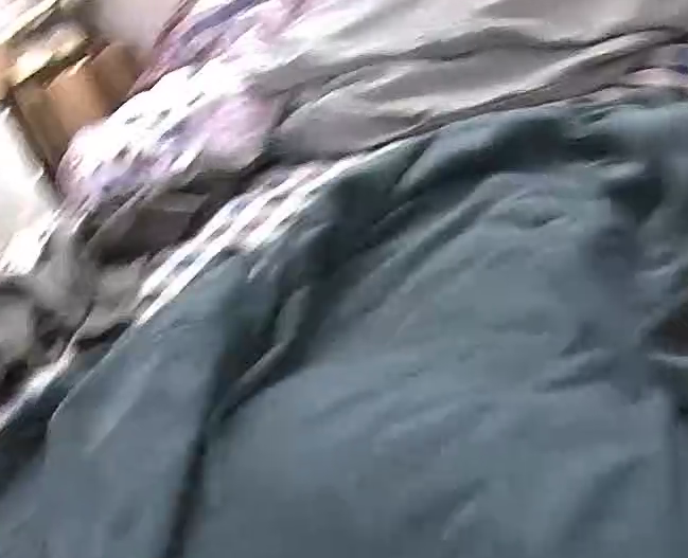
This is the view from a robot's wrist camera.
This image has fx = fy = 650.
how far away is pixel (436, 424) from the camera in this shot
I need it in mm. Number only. 257
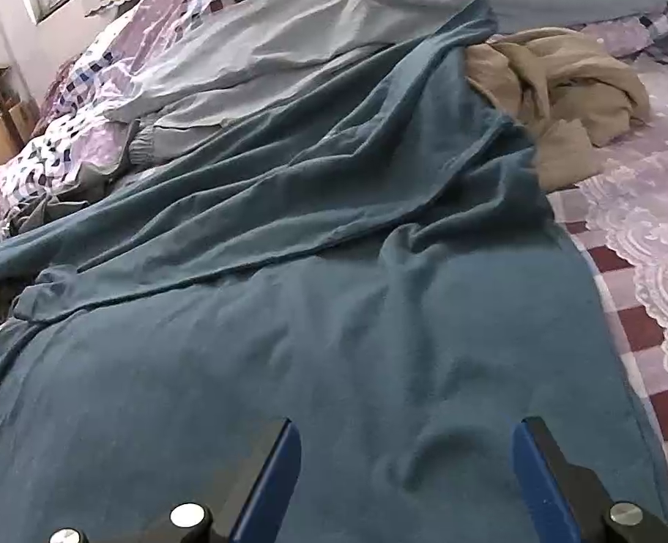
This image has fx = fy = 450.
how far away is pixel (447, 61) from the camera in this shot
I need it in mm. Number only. 308
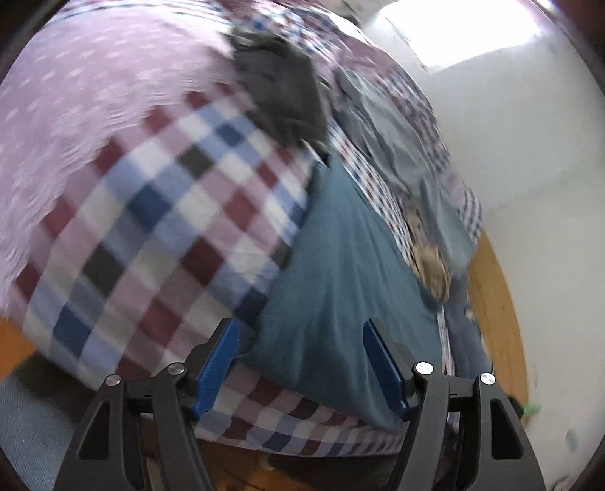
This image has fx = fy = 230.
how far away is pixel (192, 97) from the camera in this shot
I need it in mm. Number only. 146
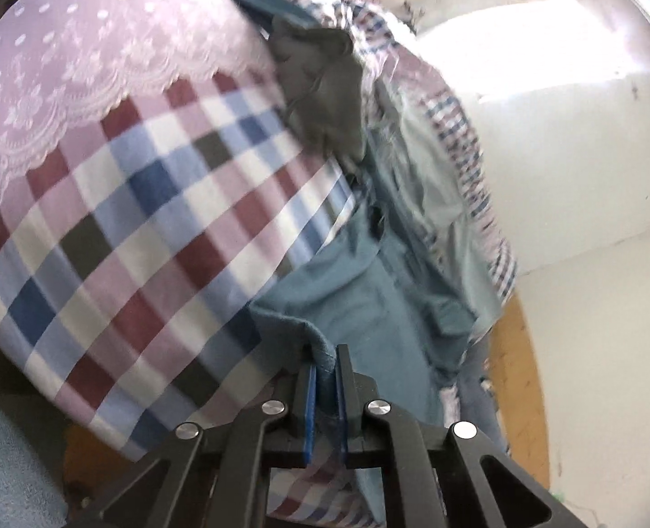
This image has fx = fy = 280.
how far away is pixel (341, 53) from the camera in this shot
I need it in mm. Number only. 219
